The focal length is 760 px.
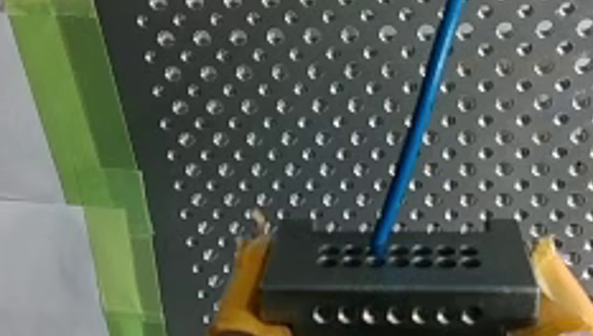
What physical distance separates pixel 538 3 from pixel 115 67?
22.9cm

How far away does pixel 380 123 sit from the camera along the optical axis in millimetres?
419

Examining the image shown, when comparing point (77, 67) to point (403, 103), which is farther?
point (77, 67)

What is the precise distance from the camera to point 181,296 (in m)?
0.505

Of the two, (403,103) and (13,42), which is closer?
(403,103)

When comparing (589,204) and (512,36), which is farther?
(589,204)

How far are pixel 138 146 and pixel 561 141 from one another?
0.785 ft

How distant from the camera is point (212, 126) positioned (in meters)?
0.439

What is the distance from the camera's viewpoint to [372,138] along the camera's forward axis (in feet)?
1.387

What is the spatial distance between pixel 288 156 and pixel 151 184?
87 mm

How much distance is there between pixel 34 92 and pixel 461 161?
0.799 ft

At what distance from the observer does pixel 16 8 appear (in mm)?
430

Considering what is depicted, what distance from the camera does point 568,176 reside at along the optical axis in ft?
1.341

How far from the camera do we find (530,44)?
0.378 metres

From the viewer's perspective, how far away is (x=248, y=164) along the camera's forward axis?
447 mm

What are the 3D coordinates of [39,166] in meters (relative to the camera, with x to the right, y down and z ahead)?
(-0.151, -0.001, 0.479)

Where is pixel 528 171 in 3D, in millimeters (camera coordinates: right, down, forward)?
(128, 2, 412)
